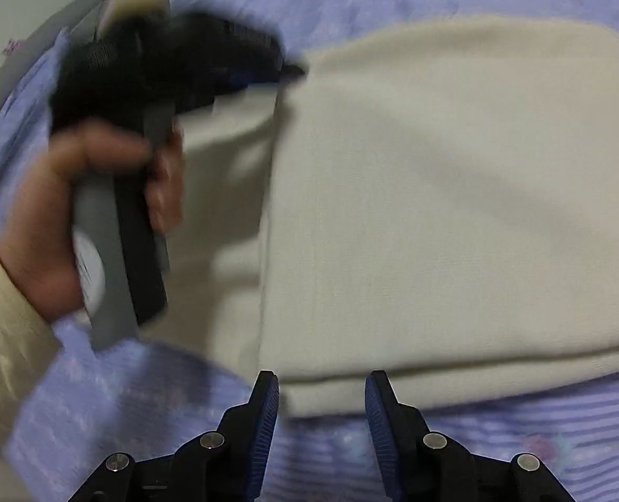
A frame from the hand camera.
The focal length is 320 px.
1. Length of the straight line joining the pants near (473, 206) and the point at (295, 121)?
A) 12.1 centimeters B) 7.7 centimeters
A)
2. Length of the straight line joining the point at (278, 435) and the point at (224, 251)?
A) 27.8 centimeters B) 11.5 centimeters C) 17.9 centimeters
B)
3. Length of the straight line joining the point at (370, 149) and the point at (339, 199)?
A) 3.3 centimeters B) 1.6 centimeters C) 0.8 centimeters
A)
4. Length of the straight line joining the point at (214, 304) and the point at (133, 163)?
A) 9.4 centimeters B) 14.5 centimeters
A)
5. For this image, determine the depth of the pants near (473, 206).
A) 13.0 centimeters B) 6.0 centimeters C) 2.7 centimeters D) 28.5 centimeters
A)
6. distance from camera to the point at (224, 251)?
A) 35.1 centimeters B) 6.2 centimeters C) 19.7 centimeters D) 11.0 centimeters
C)
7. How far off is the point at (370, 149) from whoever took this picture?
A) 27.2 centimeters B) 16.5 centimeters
B)
